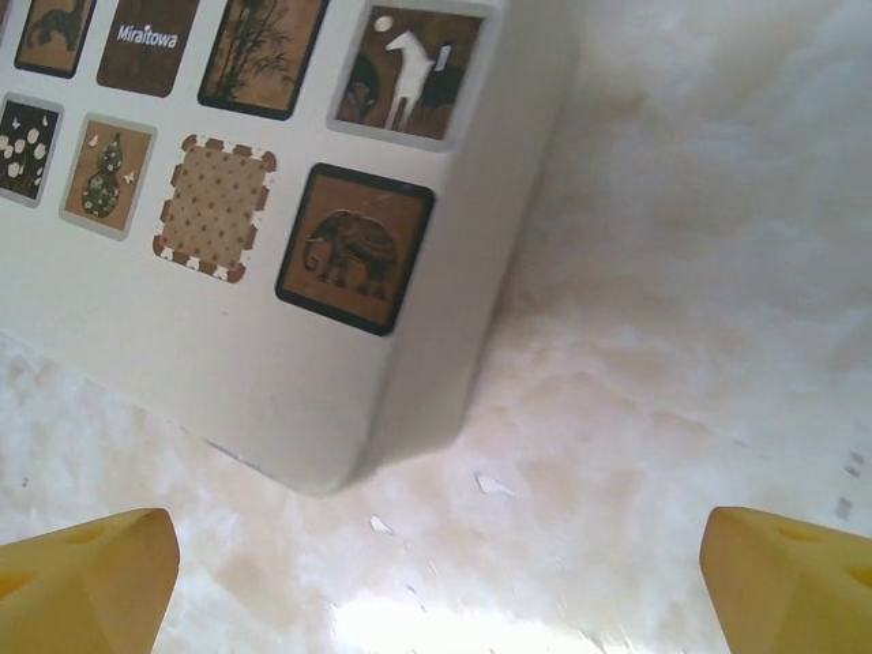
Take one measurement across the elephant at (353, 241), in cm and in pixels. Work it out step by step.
Physical size ≈ 2.0 cm
Endpoints: (339, 287), (362, 216)
Size in pixels = sqrt((362 - 339)^2 + (287 - 216)^2) = 75 px
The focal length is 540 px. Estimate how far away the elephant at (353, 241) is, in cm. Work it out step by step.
Distance = focal length * physical size / size in pixels = 540 * 2.0 / 75 = 14.4 cm
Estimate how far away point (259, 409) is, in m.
0.147
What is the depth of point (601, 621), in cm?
18.8
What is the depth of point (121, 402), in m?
0.285
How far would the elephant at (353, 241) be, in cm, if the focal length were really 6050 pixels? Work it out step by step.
Distance = focal length * physical size / size in pixels = 6050 * 2.0 / 75 = 161.3 cm
